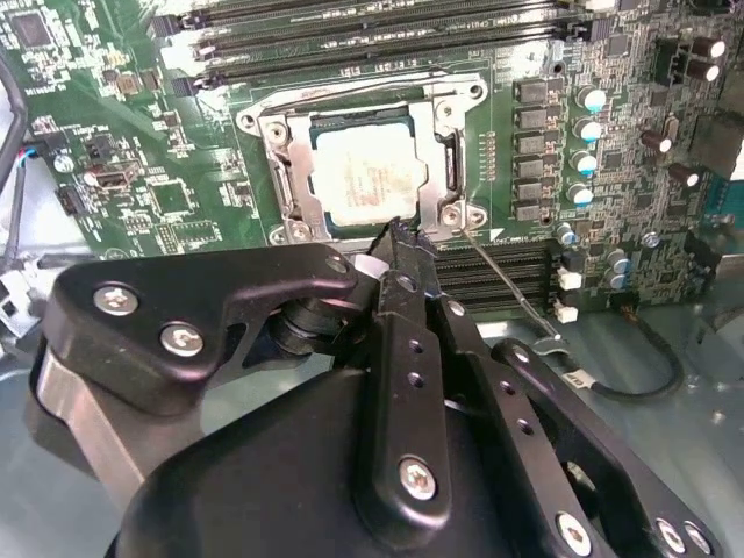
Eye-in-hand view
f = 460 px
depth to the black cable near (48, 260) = 25.0 cm
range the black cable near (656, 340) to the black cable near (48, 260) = 31.4 cm
